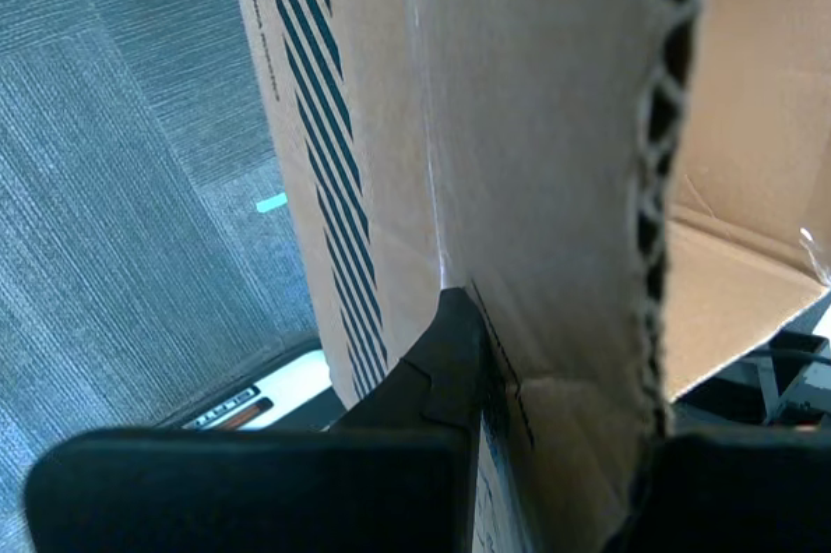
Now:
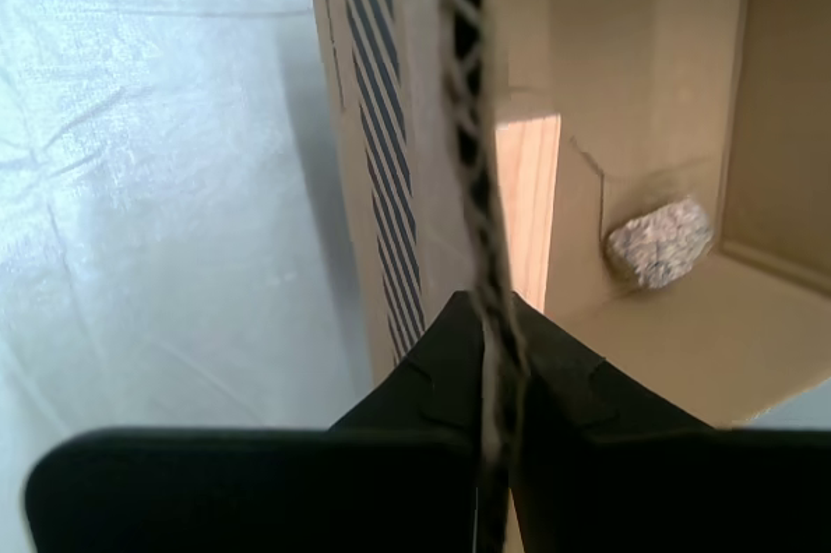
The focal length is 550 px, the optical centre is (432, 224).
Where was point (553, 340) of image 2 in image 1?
on the gripper
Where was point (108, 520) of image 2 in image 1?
on the gripper
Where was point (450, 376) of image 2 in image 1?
on the gripper
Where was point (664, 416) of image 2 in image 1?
on the gripper
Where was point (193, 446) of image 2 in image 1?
on the gripper
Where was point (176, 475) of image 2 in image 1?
on the gripper
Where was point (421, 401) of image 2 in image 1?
on the gripper
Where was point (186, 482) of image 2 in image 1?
on the gripper
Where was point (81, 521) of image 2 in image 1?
on the gripper
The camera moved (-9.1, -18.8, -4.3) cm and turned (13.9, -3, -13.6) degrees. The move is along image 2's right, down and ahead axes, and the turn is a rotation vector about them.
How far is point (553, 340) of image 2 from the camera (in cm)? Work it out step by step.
Same point in image 1: it moves with the camera, so can't triangulate
Estimated depth ≈ 8.1 cm
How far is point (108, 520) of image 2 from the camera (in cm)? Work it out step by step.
Same point in image 1: it moves with the camera, so can't triangulate
Estimated depth ≈ 3.5 cm
